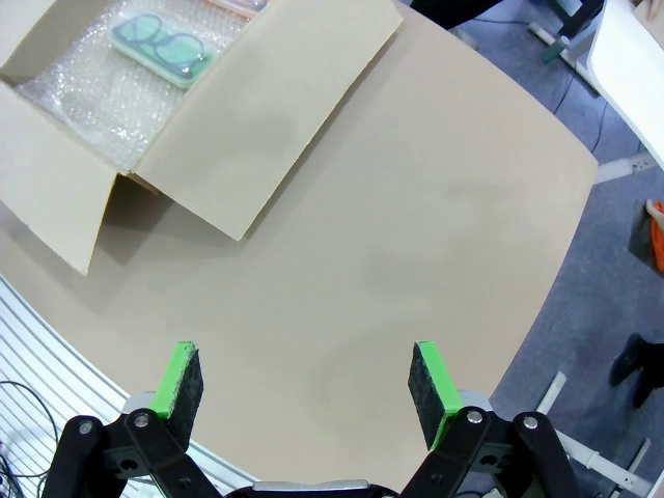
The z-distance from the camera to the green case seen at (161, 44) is 0.351 m.
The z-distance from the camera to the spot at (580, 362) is 1.376 m.
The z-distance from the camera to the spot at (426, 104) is 0.417 m.
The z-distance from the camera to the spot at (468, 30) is 1.356 m.
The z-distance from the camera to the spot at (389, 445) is 0.397 m.
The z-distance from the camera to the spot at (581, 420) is 1.373 m.
